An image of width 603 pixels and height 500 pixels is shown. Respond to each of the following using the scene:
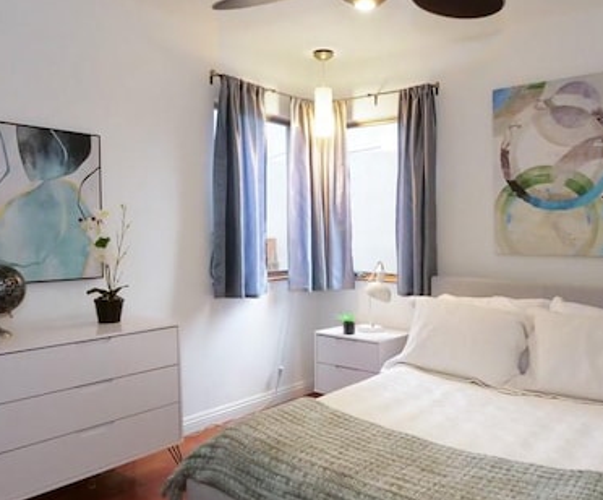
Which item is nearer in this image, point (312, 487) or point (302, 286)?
point (312, 487)

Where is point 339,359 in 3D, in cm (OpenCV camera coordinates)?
(27, 73, 365)

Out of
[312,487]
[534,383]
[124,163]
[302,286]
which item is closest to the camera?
[312,487]

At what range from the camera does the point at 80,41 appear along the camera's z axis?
300 cm

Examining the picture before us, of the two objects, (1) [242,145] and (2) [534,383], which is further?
(1) [242,145]

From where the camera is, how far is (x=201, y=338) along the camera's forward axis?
3.61 meters

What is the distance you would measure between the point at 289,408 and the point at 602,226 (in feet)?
6.67

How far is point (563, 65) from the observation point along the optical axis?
122 inches

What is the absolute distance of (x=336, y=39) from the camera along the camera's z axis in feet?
11.8

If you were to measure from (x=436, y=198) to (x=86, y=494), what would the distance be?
2676 millimetres

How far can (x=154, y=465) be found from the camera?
124 inches

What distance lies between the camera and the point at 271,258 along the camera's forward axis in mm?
4113

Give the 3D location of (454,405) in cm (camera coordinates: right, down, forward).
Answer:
(69, 69, 239)

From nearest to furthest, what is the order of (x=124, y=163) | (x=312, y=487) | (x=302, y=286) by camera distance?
(x=312, y=487)
(x=124, y=163)
(x=302, y=286)

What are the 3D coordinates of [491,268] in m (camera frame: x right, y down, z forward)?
(1.24, 0.12, 3.43)

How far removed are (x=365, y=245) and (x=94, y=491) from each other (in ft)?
7.99

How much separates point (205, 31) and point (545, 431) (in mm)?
3012

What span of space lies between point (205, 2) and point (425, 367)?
237 centimetres

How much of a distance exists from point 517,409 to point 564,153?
62.6 inches

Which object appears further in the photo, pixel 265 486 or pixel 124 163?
pixel 124 163

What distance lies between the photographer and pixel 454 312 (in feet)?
9.52

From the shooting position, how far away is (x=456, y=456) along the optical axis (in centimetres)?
182

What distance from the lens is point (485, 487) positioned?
159cm
